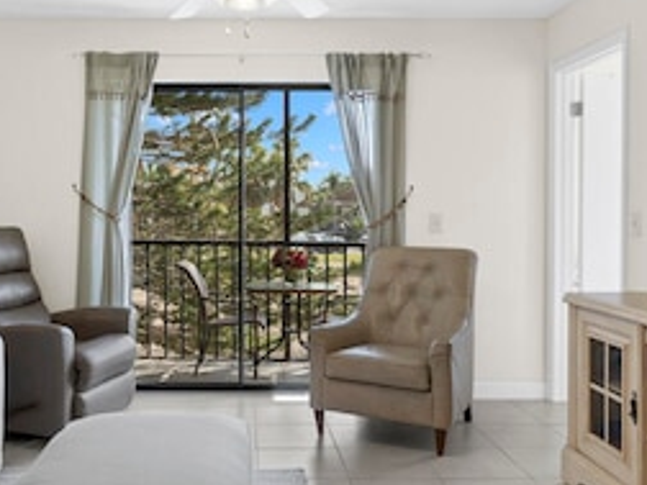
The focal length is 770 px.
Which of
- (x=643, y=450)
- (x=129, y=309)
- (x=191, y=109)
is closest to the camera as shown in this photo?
(x=643, y=450)

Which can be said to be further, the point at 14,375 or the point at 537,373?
the point at 537,373

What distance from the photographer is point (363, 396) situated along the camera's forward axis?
4.01m

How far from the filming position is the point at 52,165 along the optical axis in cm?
489

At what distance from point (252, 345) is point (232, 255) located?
80cm

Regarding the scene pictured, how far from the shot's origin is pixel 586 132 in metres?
4.97

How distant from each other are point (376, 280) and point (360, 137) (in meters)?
1.03

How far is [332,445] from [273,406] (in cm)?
83

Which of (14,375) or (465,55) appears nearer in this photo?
(14,375)

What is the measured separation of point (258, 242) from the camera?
5.38m

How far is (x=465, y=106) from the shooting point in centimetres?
511

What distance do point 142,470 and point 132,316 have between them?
258 centimetres

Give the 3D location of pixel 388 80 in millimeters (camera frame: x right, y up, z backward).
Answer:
(399, 1045, -4989)

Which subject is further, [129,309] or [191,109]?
[191,109]

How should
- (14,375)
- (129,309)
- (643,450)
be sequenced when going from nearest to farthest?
(643,450), (14,375), (129,309)

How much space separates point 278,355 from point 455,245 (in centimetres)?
169

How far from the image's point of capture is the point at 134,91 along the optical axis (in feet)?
16.0

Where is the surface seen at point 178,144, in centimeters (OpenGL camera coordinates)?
(-105, 70, -538)

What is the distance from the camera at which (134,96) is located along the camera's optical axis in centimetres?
487

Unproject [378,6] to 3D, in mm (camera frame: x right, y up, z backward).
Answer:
(317, 1445, -4711)

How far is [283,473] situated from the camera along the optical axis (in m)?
3.53

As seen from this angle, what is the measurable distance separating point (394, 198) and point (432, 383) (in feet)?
4.98

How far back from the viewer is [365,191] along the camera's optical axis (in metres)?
5.02
